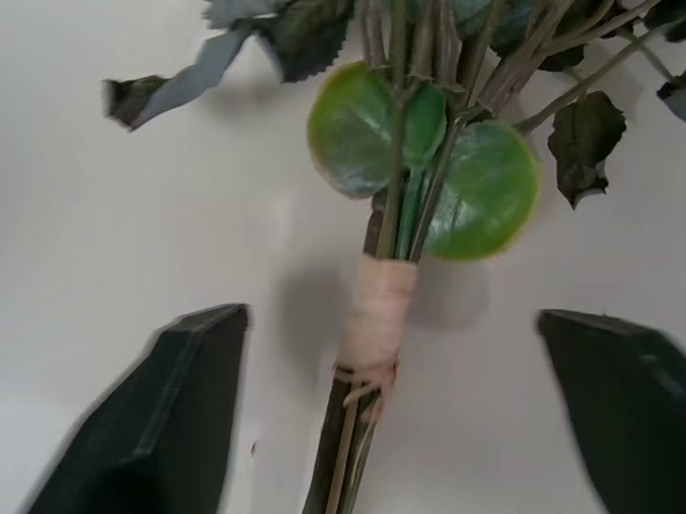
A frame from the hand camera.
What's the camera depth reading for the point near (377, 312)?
0.106 m.
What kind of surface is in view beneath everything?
A plain, whitish surface
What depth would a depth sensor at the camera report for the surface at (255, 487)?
0.122 m.
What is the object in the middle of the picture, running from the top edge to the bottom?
A bundle of artificial plant stems
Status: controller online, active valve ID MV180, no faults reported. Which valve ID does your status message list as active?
The active valve ID is MV180.
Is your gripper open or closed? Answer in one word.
Open
